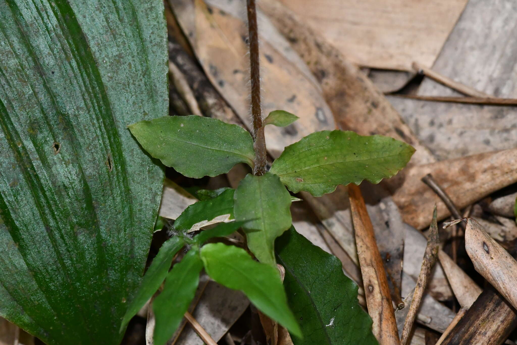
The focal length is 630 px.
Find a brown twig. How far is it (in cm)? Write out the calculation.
Location: (448, 82)
Opposite edges: (411, 65), (491, 97)
Apparent size = √((491 - 411)² + (97 - 65)²) = 86 px
True size ≈ 2.6 cm
Depth = focal length · true size / apparent size = 630 · 2.6 / 86 = 19.0 cm
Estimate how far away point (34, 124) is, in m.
0.14
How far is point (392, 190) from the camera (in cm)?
17.4
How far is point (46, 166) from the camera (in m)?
0.14
